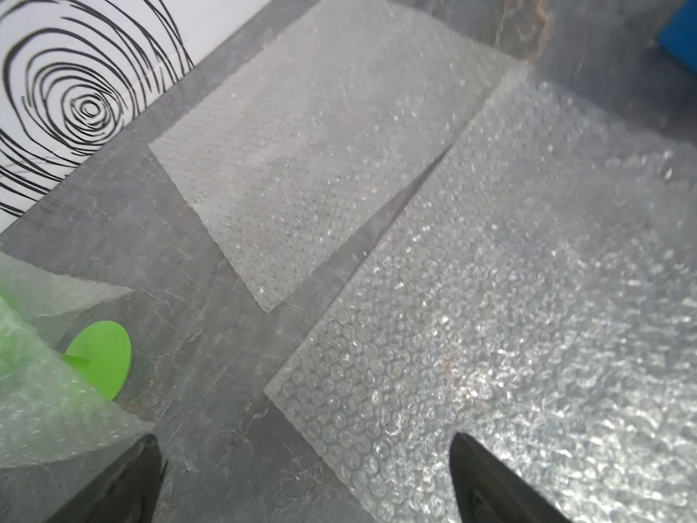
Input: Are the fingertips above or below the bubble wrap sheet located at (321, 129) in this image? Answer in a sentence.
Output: In the image, the fingertips are below the bubble wrap sheet located at (321, 129).
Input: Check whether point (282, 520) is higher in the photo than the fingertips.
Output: No.
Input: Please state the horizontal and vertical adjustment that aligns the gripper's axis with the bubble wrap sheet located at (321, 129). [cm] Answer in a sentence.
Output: To center the bubble wrap sheet located at (321, 129) on the tool axis, the gripper moves 1.6 cm to the right and 6.8 cm up.
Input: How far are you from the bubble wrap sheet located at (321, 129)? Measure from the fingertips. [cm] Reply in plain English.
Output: Straight-line range from the fingertips to the bubble wrap sheet located at (321, 129): 26.6 cm.
